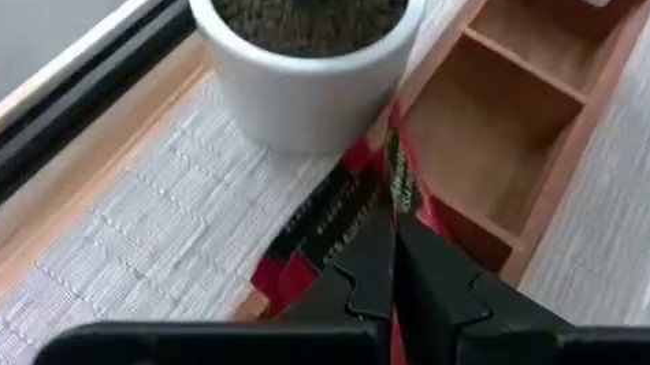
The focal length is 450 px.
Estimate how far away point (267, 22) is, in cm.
17.2
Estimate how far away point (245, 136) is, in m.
0.229
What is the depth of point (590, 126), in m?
0.192
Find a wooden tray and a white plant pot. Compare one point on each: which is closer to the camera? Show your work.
Wooden tray: at (509, 88), depth: about 21.1 cm
White plant pot: at (305, 104), depth: about 18.0 cm
Comparison: 18.0 < 21.1
Answer: white plant pot
